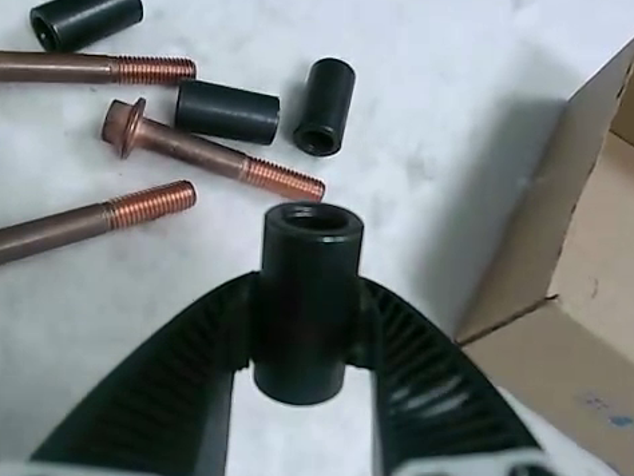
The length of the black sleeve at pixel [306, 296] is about 4.2 centimeters.
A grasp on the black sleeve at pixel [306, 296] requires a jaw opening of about 2.4 centimeters.
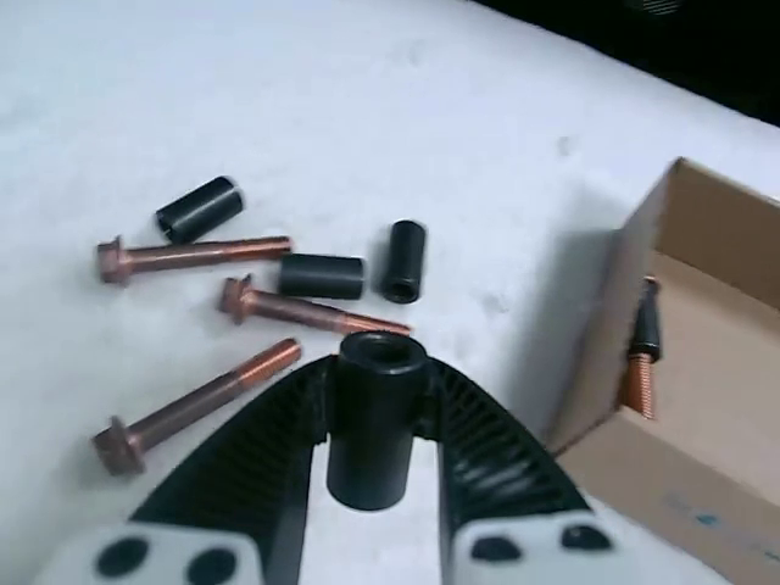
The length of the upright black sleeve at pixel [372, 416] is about 4.4 centimeters.
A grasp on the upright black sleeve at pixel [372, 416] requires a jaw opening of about 1.9 centimeters.
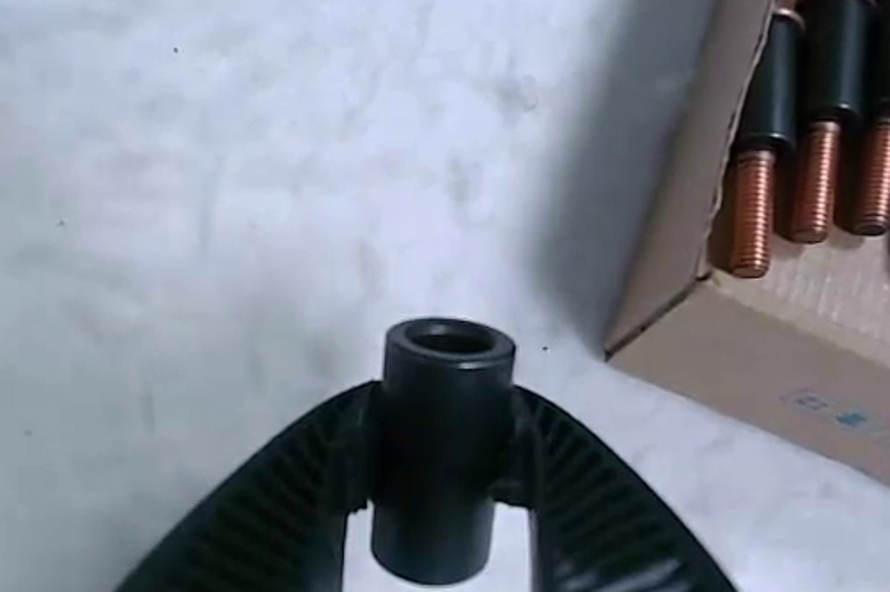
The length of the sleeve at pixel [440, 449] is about 4.2 centimeters.
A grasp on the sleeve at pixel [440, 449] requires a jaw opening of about 2.1 centimeters.
